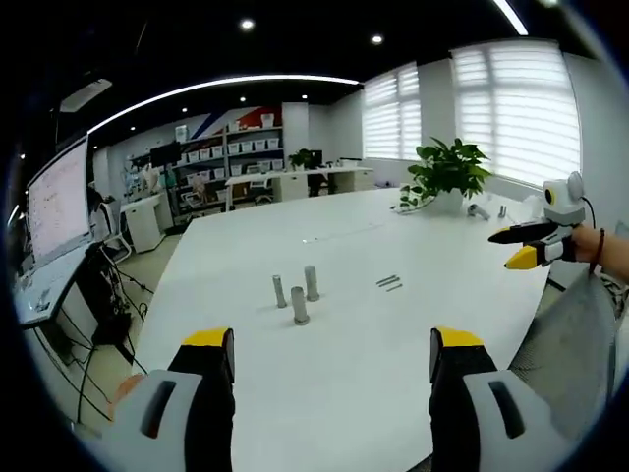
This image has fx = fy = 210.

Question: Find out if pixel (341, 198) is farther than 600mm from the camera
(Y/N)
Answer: Y.

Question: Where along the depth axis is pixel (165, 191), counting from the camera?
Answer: Along the camera's viewing axis, pixel (165, 191) is 2882mm out.

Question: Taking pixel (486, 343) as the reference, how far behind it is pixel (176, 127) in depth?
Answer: Pixel (176, 127) sits deeper in the scene than pixel (486, 343), by 3401mm.

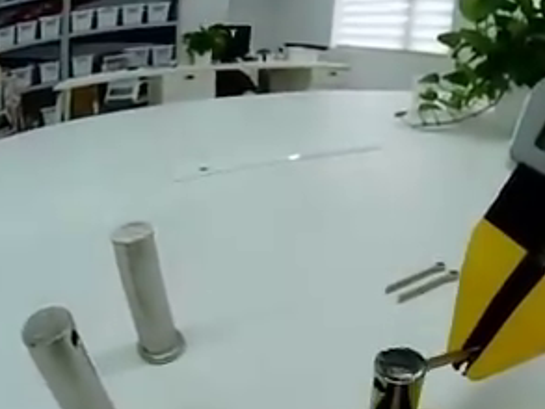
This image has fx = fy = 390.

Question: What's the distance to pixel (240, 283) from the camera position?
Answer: Looking through the camera, pixel (240, 283) is about 238mm away.

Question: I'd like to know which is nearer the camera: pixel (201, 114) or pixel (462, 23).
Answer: Between pixel (201, 114) and pixel (462, 23), the lens is nearest to pixel (201, 114).

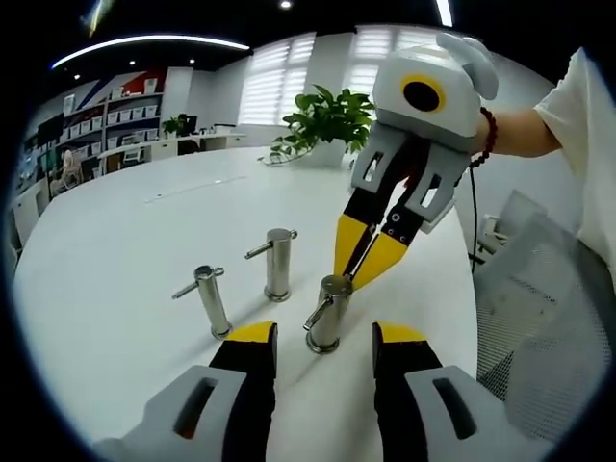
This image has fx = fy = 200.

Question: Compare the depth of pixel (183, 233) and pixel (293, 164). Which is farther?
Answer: Of pixel (183, 233) and pixel (293, 164), the one sitting further away is pixel (293, 164).

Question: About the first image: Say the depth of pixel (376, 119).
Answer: Pixel (376, 119) sits 3670mm from the camera.

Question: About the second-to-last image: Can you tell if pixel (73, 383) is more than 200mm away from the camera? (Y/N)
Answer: N.

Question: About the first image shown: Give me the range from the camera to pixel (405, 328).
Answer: The range from the camera to pixel (405, 328) is 293mm.

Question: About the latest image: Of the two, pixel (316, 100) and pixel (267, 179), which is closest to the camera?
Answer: Comparing pixel (316, 100) with pixel (267, 179), the nearer to the camera is pixel (267, 179).

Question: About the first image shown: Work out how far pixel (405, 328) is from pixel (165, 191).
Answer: The direct distance between pixel (405, 328) and pixel (165, 191) works out to 4176mm.

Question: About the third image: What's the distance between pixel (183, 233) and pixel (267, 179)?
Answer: The Euclidean distance from pixel (183, 233) to pixel (267, 179) measures 323mm.

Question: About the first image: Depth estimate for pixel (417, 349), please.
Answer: Relative to the camera, pixel (417, 349) sits at a depth of 252mm.

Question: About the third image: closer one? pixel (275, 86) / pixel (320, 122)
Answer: Depth-wise, of pixel (275, 86) and pixel (320, 122), the nearer is pixel (320, 122).

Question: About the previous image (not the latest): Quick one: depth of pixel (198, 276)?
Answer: The distance between the camera and pixel (198, 276) comes out to 247mm.

